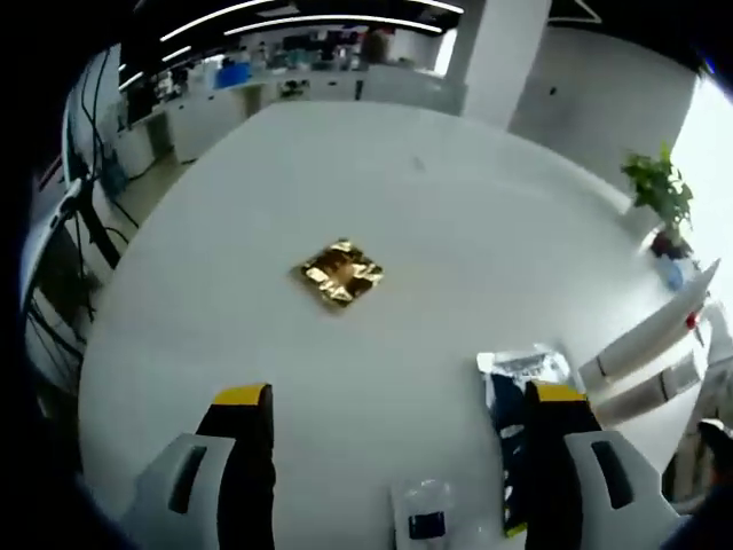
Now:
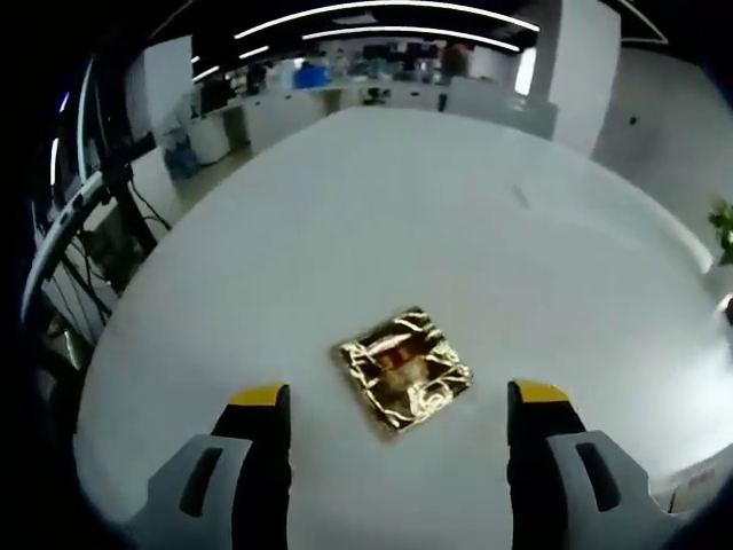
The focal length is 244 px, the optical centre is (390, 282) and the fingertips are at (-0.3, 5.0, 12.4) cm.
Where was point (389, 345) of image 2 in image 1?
[330, 260]
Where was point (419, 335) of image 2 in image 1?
[347, 253]
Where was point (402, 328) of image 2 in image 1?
[336, 251]
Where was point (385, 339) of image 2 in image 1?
[326, 258]
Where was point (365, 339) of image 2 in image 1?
[313, 261]
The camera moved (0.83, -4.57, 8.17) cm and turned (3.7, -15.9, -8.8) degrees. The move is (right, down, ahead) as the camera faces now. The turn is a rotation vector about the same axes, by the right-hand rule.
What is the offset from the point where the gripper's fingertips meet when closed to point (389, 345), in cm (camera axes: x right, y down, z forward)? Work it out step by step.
Same point in image 1: (330, 260)
Lens distortion: small
Without the rotation = (330, 260) rotated by (-3.7, 15.9, 8.8) degrees = (401, 273)
Parallax in y = 273 - 345 = -72 px
Pixels from centre = 273 - 282 = -9 px
Depth = (focal length · move down - pixels from centre · move ahead) / parallax = (244 · (-4.57) - (-9) · 8.17) / (-72) = (-1115.08 - (-73.53)) / (-72) = -1041.55 / (-72) = 14.5 cm
Right of the camera = (x - centre x) · depth / focal length = (389 - 390) · 14.5 / 244 = -0.1 cm
Down from the camera = (y - centre y) · depth / focal length = (345 - 282) · 14.5 / 244 = 3.7 cm
From the fingertips = (right, down, depth) - fingertips = (-0.1, 3.7, 14.5) - (-0.3, 5.0, 12.4) = (0.2, -1.3, 2.1) cm
Is that point where the fingertips would close? no
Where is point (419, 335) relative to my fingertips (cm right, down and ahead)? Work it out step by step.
Same point in image 1: (347, 253)
Lens distortion: small
Without the rotation = (347, 253) rotated by (-3.7, 15.9, 8.8) degrees = (419, 268)
Parallax in y = 268 - 335 = -67 px
Pixels from centre = 268 - 282 = -14 px
Depth = (focal length · move down - pixels from centre · move ahead) / parallax = (244 · (-4.57) - (-14) · 8.17) / (-67) = (-1115.08 - (-114.38)) / (-67) = -1000.7 / (-67) = 14.9 cm
Right of the camera = (x - centre x) · depth / focal length = (419 - 390) · 14.9 / 244 = 1.8 cm
Down from the camera = (y - centre y) · depth / focal length = (335 - 282) · 14.9 / 244 = 3.2 cm
From the fingertips = (right, down, depth) - fingertips = (1.8, 3.2, 14.9) - (-0.3, 5.0, 12.4) = (2.1, -1.8, 2.5) cm
Is that point where the fingertips would close? no
